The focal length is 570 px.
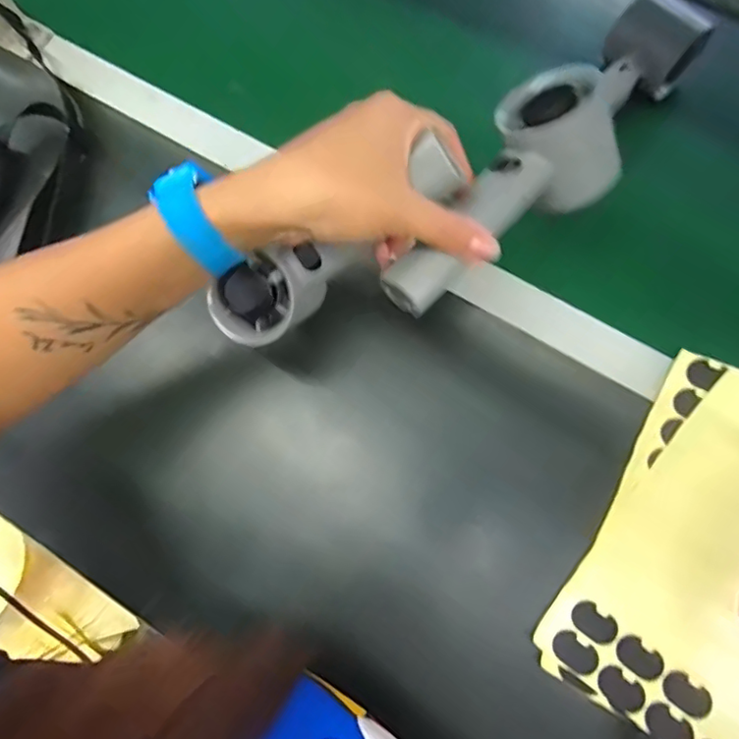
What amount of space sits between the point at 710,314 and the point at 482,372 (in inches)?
6.73

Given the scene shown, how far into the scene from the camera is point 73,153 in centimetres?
44.4

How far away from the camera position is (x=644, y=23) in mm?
410

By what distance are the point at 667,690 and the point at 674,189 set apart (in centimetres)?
34.8

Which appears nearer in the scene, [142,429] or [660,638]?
[660,638]

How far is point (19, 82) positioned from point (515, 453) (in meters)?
0.522

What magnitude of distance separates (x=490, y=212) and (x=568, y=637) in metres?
0.263

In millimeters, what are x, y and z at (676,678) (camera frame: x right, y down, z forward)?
(188, 189, 346)

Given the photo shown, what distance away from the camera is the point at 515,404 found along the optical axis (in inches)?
17.94

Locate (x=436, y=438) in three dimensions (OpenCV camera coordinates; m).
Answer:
(0.056, 0.058, 0.471)

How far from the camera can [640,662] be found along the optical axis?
348 millimetres

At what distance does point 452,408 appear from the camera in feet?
1.540

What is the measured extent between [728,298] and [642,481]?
0.157 m

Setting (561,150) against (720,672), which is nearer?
(561,150)

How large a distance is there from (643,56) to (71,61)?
0.466 meters

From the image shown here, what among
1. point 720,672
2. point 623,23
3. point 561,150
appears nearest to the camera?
point 561,150

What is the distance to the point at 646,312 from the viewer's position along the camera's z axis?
44.0 centimetres

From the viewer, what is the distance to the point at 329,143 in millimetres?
263

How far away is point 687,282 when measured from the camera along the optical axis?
0.426 metres

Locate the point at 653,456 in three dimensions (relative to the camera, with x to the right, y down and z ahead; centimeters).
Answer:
(18.6, 5.7, 37.0)

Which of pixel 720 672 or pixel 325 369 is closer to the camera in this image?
pixel 720 672

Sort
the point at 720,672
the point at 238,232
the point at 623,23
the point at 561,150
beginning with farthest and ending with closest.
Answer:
the point at 623,23
the point at 720,672
the point at 561,150
the point at 238,232

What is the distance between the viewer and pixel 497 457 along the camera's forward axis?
457 mm
